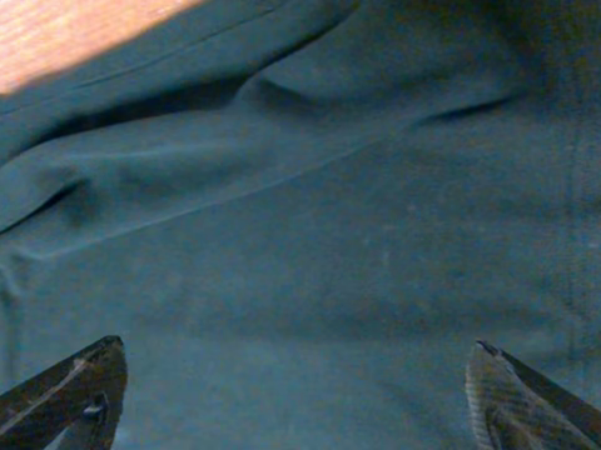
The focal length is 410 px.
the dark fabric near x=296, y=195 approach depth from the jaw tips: 12.9 cm
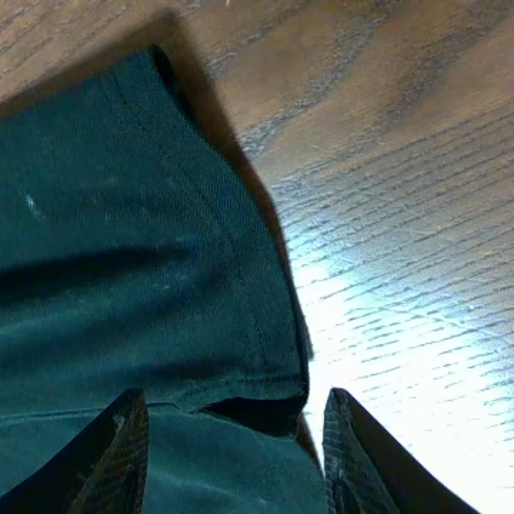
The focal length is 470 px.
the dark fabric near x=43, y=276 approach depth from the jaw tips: 9.8 cm
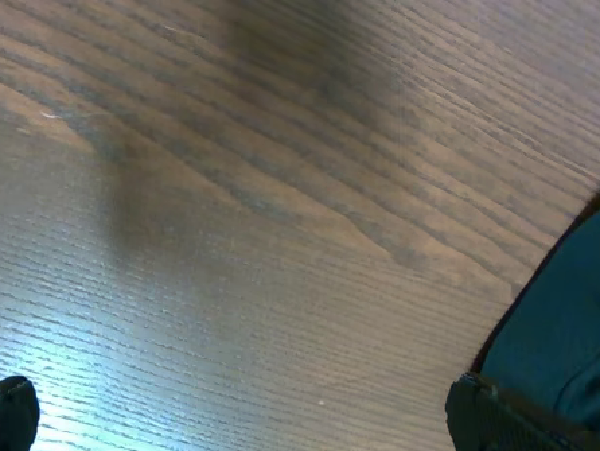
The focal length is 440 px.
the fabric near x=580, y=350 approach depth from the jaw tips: 13.3 cm
